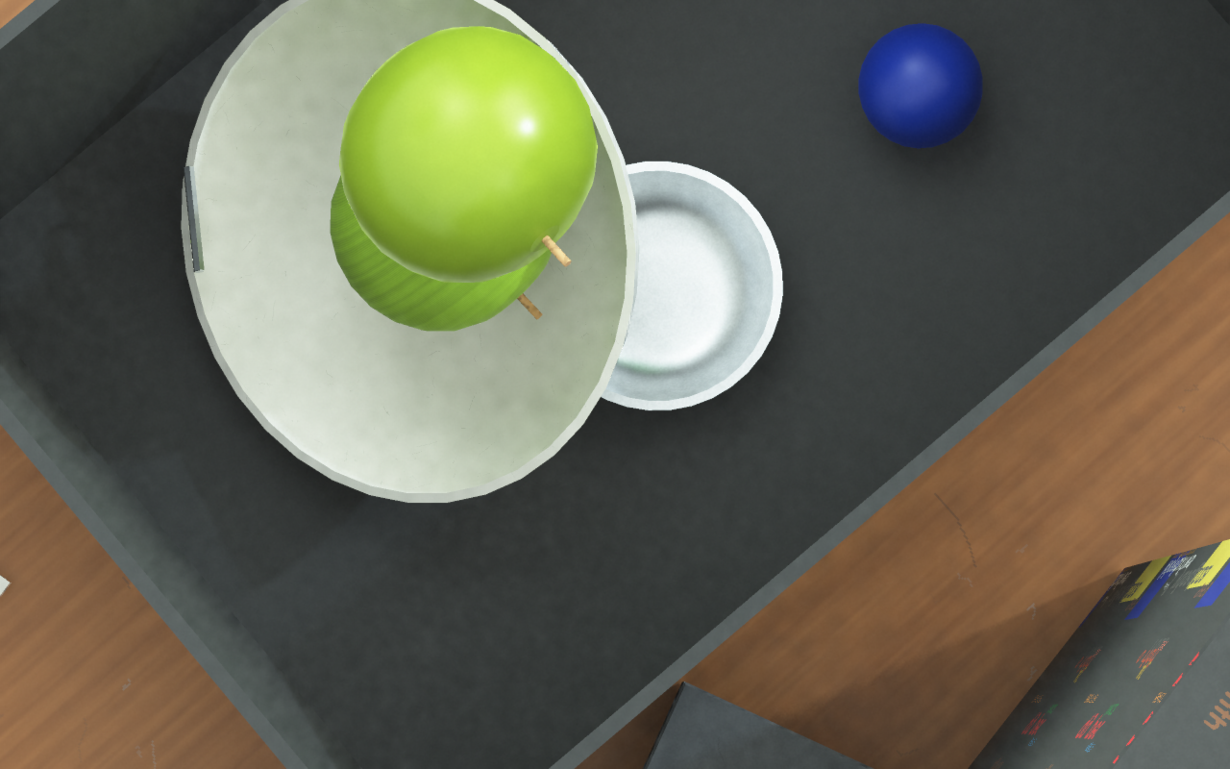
**Could you work out the distance between the driver bit at column 193, row 219 and the ball at column 921, row 86 in cm?**
23.3

**Does the ball at column 921, row 86 surpass 8 cm in width?**
No

**Compute the depth of the driver bit at column 193, row 219 in camera coordinates. Use cm.**
110.7

